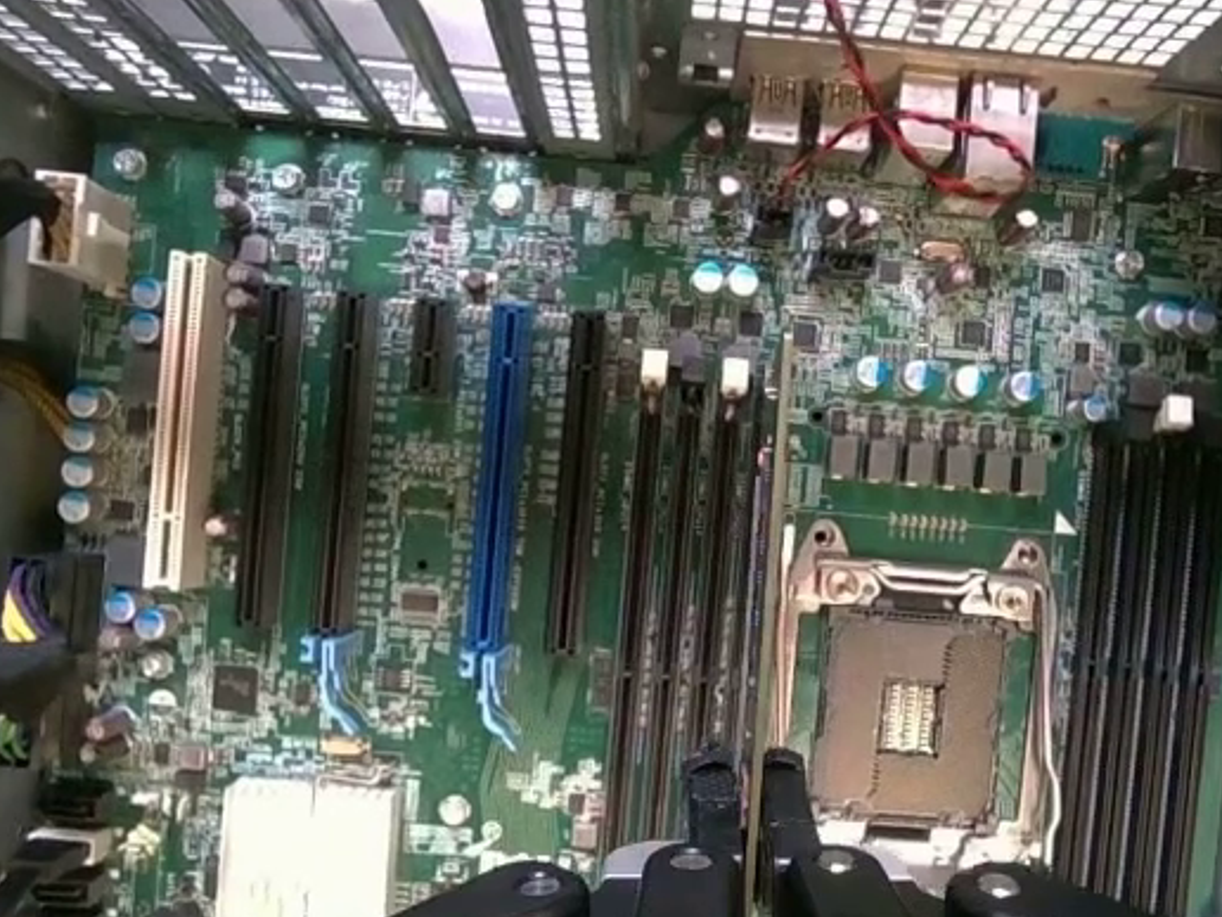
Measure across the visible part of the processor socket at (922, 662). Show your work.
Real span ≈ 7.4 cm
Endpoints: (906, 831), (932, 562)
Apparent span = √((932 − 906)² + (831 − 562)²) = 270 px
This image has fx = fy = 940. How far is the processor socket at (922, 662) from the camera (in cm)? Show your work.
Distance from the camera = focal length × real span ÷ apparent span = 940 × 7.4 ÷ 270 = 25.8 cm
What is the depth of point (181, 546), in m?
0.234
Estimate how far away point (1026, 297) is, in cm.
25.5
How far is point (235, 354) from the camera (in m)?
0.248
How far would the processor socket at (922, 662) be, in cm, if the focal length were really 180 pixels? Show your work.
Distance from the camera = focal length × real span ÷ apparent span = 180 × 7.4 ÷ 270 = 4.9 cm
